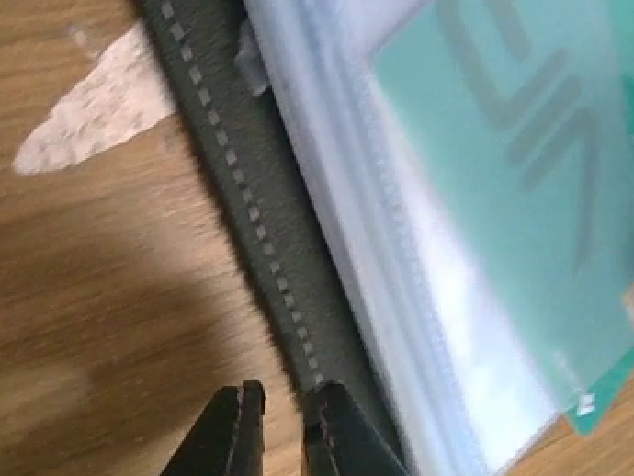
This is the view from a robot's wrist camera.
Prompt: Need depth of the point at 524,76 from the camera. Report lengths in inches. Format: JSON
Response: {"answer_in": 4.2}

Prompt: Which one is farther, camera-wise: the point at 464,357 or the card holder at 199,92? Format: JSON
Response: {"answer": "point at 464,357"}

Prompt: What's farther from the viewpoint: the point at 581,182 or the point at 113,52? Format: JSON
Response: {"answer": "point at 581,182"}

